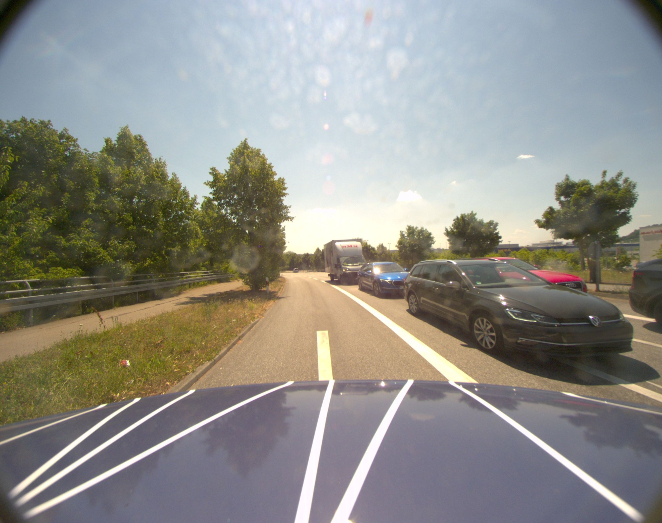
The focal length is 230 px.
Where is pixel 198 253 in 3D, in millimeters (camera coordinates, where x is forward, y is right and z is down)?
(20774, -11972, -948)

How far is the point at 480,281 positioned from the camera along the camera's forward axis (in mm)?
5084

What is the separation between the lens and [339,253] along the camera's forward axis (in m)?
17.0

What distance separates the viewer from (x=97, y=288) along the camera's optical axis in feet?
26.7

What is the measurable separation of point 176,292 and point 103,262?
5.18 metres

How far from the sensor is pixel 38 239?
246 inches

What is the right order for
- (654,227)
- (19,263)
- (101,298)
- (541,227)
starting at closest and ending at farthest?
(19,263)
(101,298)
(541,227)
(654,227)

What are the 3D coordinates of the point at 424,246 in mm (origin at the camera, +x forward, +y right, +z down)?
(41515, 16385, -3220)

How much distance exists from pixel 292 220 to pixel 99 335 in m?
9.35

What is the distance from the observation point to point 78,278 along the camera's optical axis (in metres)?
7.75

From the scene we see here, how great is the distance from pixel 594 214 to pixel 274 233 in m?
24.7

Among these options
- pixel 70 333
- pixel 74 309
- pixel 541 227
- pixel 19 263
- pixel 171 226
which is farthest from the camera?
pixel 541 227

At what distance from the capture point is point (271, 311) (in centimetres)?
853

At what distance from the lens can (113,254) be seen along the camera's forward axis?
902 cm

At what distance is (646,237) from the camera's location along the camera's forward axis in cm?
7355

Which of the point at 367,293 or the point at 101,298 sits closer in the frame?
the point at 101,298

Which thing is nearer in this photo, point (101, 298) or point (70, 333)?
point (70, 333)

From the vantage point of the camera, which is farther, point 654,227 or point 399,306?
point 654,227

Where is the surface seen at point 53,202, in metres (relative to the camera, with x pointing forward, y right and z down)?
(8.35, -10.01, -2.19)

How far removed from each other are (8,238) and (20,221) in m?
1.07

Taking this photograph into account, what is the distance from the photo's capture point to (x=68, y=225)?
7919 millimetres

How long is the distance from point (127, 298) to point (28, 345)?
5.71 meters

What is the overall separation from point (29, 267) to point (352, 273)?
13442mm
